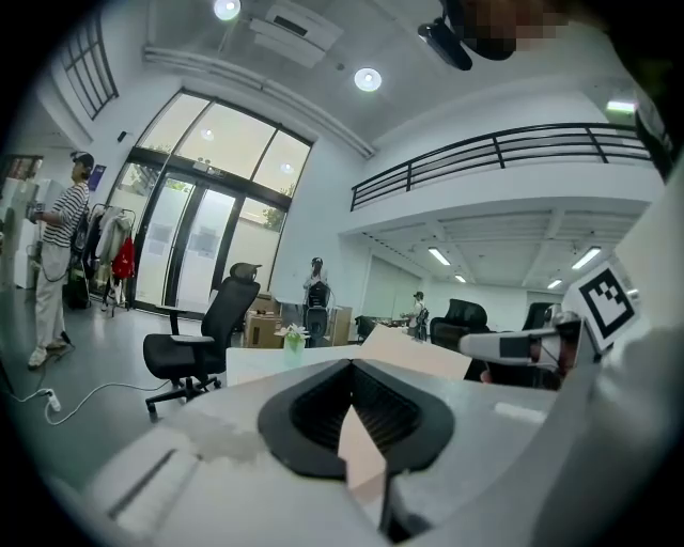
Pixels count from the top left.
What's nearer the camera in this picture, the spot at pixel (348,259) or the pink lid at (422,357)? the pink lid at (422,357)
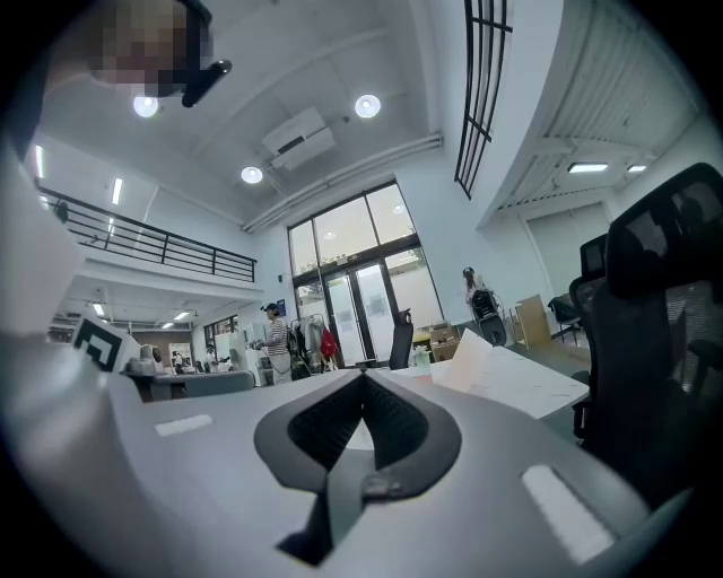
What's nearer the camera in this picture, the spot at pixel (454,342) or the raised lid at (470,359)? the raised lid at (470,359)
